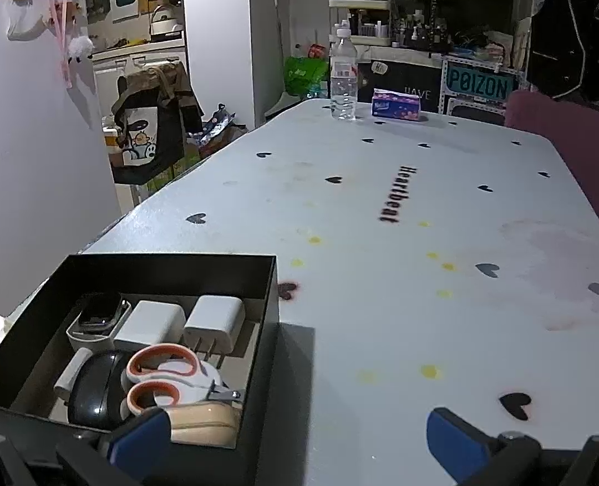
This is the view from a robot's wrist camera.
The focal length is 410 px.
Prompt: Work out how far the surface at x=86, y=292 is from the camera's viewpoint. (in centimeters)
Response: 34.9

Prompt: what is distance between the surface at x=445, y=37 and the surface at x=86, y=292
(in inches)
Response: 78.1

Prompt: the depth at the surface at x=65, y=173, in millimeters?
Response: 1200

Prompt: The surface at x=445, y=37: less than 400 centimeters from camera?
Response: Yes

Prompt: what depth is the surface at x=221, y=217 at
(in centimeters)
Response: 52.8

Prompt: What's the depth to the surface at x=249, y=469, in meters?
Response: 0.208

